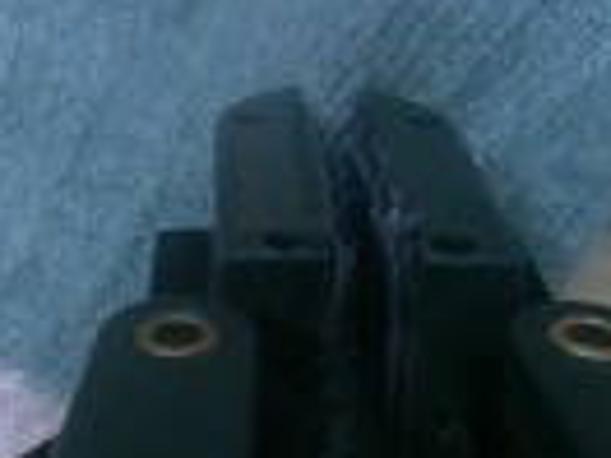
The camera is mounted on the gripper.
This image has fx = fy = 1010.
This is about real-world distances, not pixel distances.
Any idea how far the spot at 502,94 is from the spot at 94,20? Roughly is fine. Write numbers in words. five centimetres
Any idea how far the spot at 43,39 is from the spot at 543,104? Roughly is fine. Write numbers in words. five centimetres
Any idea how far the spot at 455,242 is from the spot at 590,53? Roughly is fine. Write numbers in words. four centimetres
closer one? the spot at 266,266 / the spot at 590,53 the spot at 266,266
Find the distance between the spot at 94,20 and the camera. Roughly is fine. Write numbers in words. eleven centimetres
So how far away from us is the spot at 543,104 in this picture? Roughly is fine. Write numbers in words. ten centimetres
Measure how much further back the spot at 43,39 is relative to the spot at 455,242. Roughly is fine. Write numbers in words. four centimetres
